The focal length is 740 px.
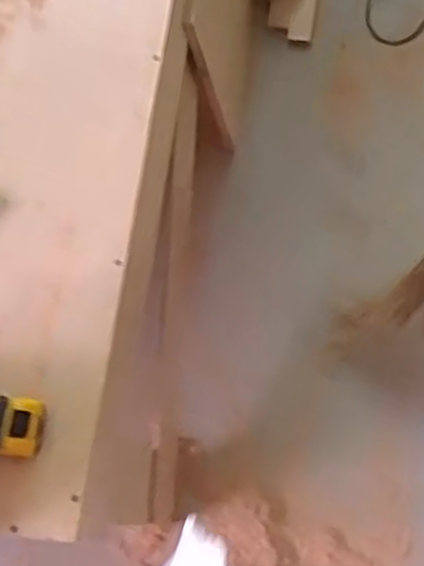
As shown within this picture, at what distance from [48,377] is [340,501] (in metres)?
0.65

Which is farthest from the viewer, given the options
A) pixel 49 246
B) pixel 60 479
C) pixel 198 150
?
pixel 198 150

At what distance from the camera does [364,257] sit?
58.59 inches

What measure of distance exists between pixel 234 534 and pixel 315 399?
0.27 m

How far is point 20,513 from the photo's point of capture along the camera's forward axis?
88.6 cm

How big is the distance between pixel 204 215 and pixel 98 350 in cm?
57.3

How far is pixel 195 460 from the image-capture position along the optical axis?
1.36 m

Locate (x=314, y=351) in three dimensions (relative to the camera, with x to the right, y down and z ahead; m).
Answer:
(0.197, 0.127, 1.394)

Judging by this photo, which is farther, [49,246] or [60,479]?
[49,246]

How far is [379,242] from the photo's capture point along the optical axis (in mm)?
1480

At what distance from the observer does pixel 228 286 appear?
1.48m

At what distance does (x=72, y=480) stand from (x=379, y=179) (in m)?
0.87

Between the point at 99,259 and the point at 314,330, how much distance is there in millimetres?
563

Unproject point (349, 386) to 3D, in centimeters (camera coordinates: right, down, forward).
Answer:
(25.9, 19.0, 137.5)

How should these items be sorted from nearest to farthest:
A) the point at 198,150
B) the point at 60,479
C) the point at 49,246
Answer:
1. the point at 60,479
2. the point at 49,246
3. the point at 198,150

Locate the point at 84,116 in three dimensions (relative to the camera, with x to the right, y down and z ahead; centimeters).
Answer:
(-17.5, -23.5, 104.6)

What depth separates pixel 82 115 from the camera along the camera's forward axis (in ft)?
3.44

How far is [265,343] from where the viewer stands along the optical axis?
140.0 cm

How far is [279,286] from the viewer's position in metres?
1.49

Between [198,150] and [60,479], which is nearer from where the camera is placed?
[60,479]

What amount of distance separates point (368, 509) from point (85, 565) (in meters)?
0.49

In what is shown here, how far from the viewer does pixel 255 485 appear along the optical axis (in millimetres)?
1348
